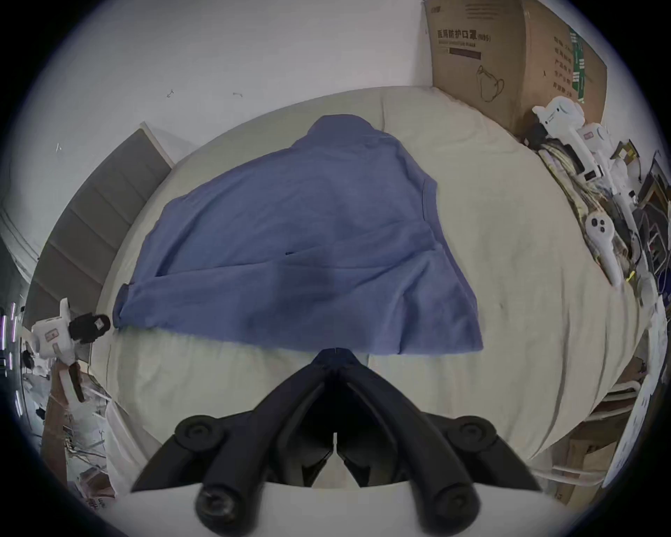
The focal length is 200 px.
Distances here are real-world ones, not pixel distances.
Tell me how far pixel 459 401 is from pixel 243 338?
0.715 ft

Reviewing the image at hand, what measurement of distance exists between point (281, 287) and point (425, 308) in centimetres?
14.4

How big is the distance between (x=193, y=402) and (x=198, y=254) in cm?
22.3

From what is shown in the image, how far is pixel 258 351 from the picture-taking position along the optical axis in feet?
0.615

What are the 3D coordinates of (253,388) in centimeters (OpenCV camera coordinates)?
(-8.5, 12.4, 17.1)

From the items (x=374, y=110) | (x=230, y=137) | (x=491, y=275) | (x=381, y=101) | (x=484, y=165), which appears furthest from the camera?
(x=230, y=137)

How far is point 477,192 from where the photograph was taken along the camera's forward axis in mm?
223

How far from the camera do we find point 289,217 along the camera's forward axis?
26.0cm

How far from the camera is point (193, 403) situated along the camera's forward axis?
17.1 centimetres

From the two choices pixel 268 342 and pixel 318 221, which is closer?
pixel 268 342

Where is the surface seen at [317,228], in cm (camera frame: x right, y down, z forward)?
(-2.1, -5.0, 24.0)

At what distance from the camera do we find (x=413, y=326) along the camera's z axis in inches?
6.25

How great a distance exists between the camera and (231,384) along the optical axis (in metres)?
0.177

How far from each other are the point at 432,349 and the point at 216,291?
0.246 meters

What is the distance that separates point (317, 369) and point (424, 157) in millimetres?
344

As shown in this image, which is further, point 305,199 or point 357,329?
point 305,199

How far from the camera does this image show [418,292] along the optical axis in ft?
0.562

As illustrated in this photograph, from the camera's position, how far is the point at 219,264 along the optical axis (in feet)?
0.810

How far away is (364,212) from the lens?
9.42 inches

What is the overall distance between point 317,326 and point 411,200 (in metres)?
0.191

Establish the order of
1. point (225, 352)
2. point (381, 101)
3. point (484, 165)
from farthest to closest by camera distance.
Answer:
point (381, 101) → point (484, 165) → point (225, 352)

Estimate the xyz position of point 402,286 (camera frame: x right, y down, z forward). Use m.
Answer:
(0.062, 0.016, 0.176)

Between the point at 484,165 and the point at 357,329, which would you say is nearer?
the point at 357,329
